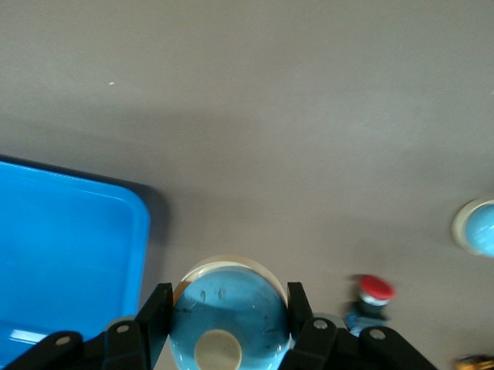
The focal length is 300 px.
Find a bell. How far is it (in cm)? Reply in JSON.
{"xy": [228, 313], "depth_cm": 12.6}
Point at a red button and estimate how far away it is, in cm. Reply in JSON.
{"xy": [376, 291], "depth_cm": 33.1}
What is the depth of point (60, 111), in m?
0.322
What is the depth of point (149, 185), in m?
0.337
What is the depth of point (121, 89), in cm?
31.6
